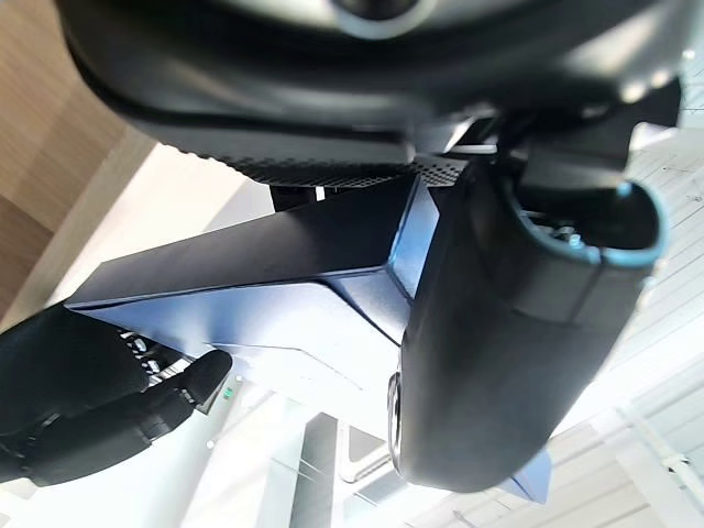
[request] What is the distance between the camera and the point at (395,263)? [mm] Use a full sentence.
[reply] The distance between the lens and the point at (395,263) is 76 mm.
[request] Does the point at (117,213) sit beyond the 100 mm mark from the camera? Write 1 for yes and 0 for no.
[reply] 1
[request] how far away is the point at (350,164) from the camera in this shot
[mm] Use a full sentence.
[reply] The depth of the point at (350,164) is 70 mm.
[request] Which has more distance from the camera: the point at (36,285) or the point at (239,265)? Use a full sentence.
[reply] As for the point at (239,265) and the point at (36,285), the farther away is the point at (36,285).
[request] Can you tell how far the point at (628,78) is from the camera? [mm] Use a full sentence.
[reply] In this image, the depth of the point at (628,78) is roughly 43 mm.
